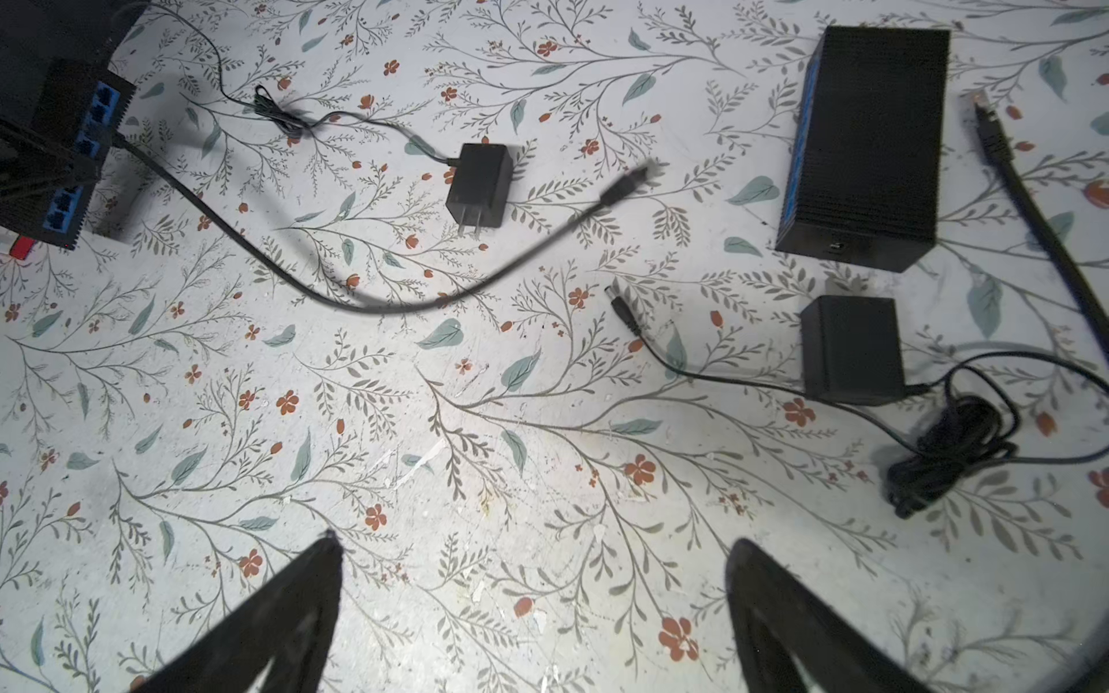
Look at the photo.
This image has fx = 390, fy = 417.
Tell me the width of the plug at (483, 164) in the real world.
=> 40 mm.
